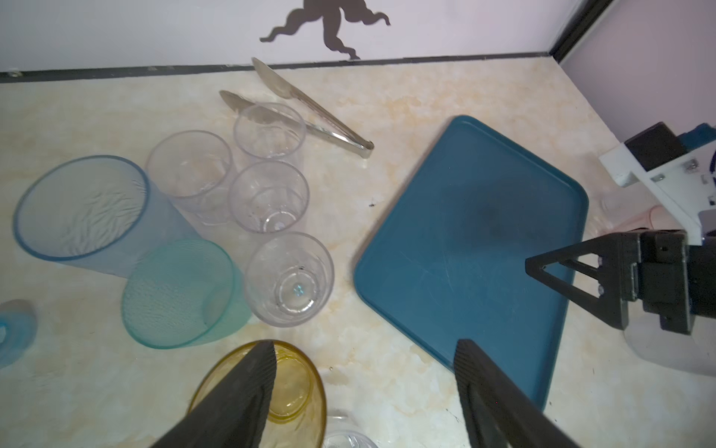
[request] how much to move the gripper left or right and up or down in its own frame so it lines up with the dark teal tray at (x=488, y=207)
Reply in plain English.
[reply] In the gripper's own frame, pointing the fingers straight at the dark teal tray at (x=488, y=207) calls for a shift of 21 centimetres right and 9 centimetres down.
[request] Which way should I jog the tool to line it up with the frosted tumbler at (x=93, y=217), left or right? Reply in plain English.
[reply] Relative to the end effector, the frosted tumbler at (x=93, y=217) falls on the left.
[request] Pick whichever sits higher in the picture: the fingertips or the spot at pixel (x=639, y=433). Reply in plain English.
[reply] In the picture, the fingertips appear higher than the spot at pixel (x=639, y=433).
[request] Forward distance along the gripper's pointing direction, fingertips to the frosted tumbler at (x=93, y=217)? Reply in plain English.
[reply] The frosted tumbler at (x=93, y=217) lies ahead of the gripper tips, along the gripper axis, by 14 centimetres.
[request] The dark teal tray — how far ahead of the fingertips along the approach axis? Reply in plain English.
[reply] The forward distance from the fingertips along the gripper's pointing direction to the dark teal tray is 30 centimetres.
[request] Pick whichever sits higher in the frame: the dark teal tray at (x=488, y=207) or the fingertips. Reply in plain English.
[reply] The dark teal tray at (x=488, y=207) is higher in the frame.
